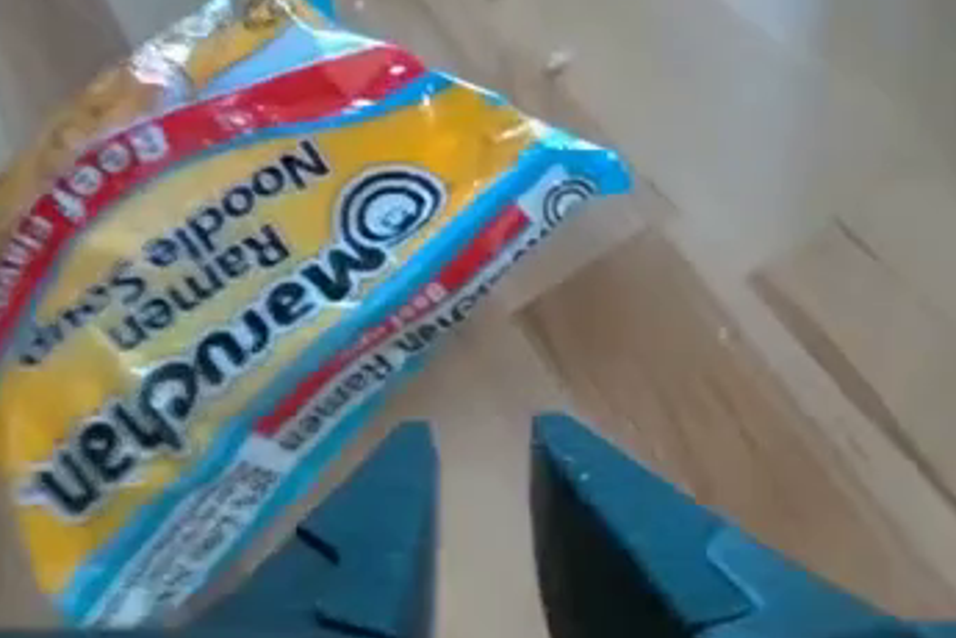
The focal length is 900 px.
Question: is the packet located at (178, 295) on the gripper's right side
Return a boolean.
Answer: False

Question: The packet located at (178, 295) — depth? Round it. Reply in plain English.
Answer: Along the camera's viewing axis, the packet located at (178, 295) is 7 inches out.

